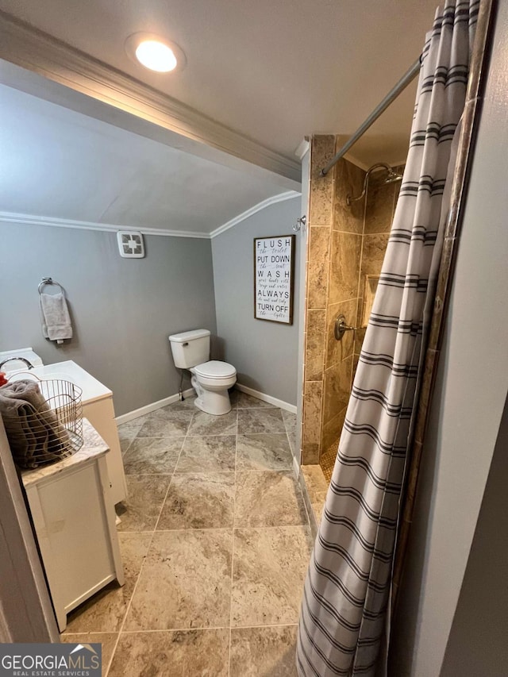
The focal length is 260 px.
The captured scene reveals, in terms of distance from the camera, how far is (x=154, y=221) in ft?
7.33

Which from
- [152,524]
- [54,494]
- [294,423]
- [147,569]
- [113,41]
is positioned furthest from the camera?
[294,423]

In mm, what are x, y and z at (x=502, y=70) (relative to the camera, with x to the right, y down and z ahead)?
(375, -405, 386)

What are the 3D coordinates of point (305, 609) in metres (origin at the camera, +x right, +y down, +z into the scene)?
(0.16, 0.83, 0.79)

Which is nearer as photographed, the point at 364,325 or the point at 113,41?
the point at 113,41

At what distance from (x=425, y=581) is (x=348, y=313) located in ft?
4.78

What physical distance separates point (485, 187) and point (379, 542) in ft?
2.53

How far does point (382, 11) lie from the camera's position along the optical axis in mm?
672

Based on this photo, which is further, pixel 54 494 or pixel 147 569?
pixel 147 569

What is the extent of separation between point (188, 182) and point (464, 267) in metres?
1.82

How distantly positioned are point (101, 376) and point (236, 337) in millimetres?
1363

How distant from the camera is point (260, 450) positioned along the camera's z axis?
2.09m

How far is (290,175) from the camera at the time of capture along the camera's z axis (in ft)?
5.18

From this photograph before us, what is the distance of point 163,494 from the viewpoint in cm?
169

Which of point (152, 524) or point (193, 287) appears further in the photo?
point (193, 287)

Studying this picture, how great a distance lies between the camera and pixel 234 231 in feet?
8.48

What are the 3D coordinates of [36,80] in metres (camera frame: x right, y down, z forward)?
(-0.65, -0.78, 0.77)

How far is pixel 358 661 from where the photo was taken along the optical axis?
0.69m

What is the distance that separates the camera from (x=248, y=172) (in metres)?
1.47

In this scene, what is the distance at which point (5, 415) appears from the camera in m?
0.83

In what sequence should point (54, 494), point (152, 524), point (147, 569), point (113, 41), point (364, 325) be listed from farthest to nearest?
1. point (364, 325)
2. point (152, 524)
3. point (147, 569)
4. point (54, 494)
5. point (113, 41)

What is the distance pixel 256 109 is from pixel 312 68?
0.28 metres

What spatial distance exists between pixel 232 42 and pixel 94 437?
1.49 meters
